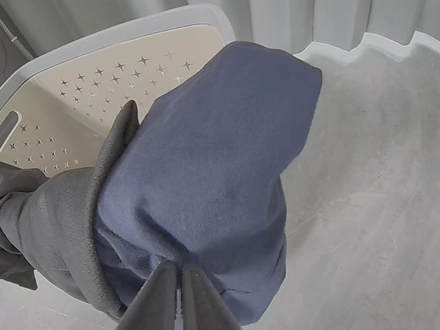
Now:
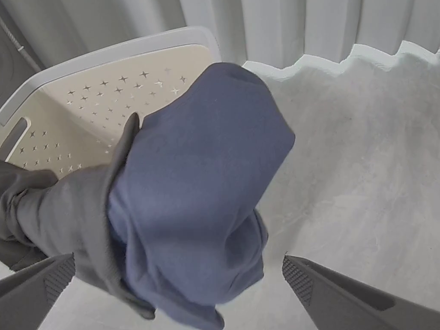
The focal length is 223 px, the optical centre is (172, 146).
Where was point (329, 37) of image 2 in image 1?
[339, 24]
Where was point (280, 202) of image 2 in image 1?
[293, 199]
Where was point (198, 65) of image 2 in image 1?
[205, 48]
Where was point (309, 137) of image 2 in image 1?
[321, 129]
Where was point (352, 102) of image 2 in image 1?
[365, 93]
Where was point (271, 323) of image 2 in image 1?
out of view
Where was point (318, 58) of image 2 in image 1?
[328, 45]
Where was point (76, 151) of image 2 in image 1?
[72, 146]
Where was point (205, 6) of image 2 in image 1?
out of view
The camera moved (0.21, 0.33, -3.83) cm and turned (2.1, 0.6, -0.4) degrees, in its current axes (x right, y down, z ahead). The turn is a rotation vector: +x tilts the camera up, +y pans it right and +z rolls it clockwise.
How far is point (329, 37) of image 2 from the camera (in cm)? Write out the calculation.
In image 1: (339, 24)
Lens distortion: too large to triangulate
Depth ≈ 58.4 cm
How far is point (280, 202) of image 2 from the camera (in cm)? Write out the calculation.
In image 1: (293, 199)
Lens distortion: too large to triangulate
Depth ≈ 44.3 cm
